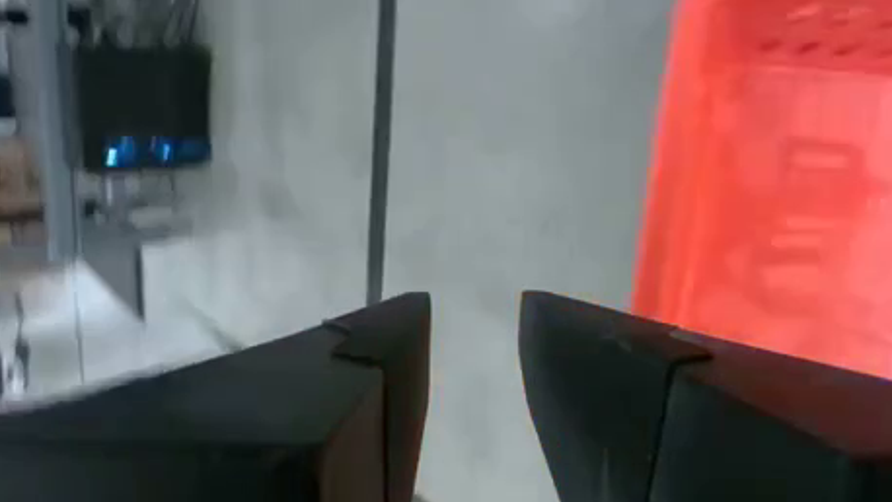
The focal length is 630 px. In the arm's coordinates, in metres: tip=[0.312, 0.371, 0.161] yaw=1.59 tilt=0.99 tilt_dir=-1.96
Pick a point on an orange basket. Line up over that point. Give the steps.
Orange basket: at (838, 253)
Where the gripper would land: (843, 268)
Error right in the picture ≈ -0.002 m
Error up in the picture ≈ 0.005 m
Picture right, in the arm's axes = (cos(yaw), sin(yaw)) = (cos(1.59), sin(1.59)) = (-0.019, 1.000)
Picture up, in the arm's axes = (-sin(yaw), cos(yaw)) = (-1.000, -0.019)
Move = error right × picture right + error up × picture up = -0.002 × (-0.019, 1.000) + 0.005 × (-1.000, -0.019) = (-0.005, -0.002) m
Goal = tip + move = (0.312, 0.371) + (-0.005, -0.002) = (0.307, 0.369) m
Length of the move = √((-0.005)² + (-0.002)²) = 0.005 m
Already lined up (within 0.02 m)? 0.005 < 0.02, so yes
